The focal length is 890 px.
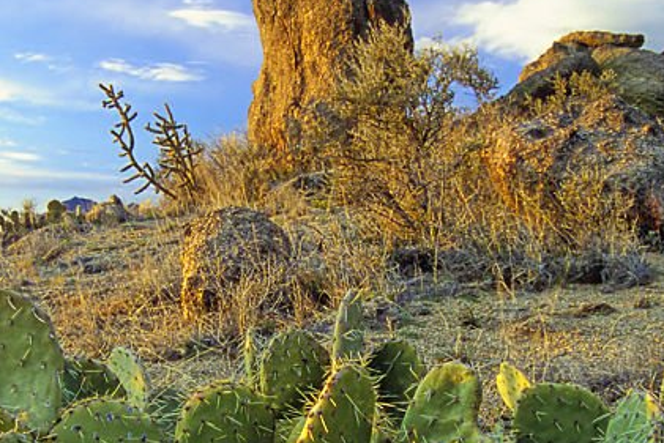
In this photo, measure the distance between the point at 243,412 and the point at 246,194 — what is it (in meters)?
10.4

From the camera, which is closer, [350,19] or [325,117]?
[325,117]

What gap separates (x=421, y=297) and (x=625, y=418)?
3940 mm

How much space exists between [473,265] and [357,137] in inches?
92.2

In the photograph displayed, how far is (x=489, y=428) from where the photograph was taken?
3.33 metres

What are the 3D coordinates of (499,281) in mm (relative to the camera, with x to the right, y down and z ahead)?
(1158, 427, 6227)

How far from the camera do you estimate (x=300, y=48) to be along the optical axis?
58.3 ft

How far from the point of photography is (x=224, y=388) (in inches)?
90.5

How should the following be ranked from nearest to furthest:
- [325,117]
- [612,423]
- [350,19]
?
[612,423]
[325,117]
[350,19]

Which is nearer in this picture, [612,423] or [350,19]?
[612,423]

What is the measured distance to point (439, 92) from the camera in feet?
28.6

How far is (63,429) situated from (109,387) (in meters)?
0.91

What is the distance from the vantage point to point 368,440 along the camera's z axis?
7.02 ft

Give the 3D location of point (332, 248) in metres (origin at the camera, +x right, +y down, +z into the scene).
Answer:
(0.00, 0.22, 7.05)

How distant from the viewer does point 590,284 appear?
6.22 m

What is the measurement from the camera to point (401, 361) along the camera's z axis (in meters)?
2.92

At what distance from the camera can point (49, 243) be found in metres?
12.1

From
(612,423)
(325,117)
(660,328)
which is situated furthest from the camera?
(325,117)

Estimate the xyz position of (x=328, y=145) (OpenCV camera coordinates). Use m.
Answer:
(-0.04, -0.82, 10.15)

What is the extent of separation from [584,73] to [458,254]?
370 inches

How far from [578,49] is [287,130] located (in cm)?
633

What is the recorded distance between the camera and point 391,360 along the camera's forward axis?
294cm

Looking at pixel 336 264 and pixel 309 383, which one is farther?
pixel 336 264
